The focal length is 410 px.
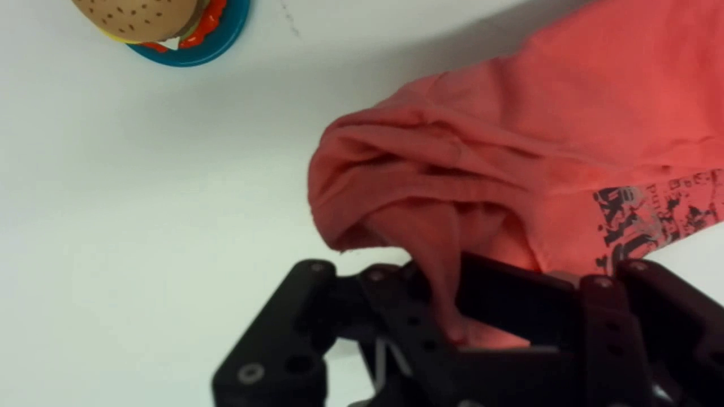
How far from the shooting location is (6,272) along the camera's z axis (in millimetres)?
340

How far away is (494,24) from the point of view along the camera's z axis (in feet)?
0.86

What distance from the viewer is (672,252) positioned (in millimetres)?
303

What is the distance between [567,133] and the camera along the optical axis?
0.20m

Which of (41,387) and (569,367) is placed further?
(41,387)

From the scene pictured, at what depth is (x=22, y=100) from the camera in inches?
11.41

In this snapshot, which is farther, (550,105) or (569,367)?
(550,105)

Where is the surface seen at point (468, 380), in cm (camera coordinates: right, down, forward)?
(1.9, 3.2, 7.7)

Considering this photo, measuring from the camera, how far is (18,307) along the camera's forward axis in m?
0.35

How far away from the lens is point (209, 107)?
0.941ft

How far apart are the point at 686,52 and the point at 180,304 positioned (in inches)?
15.34

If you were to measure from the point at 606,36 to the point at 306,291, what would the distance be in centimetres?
20.4

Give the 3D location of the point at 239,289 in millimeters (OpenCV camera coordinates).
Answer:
(-101, 68, 337)

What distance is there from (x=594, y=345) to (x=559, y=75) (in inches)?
6.24

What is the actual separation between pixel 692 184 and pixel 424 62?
0.18 m

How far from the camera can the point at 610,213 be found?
235 mm

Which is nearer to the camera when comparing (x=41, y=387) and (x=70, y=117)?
(x=70, y=117)
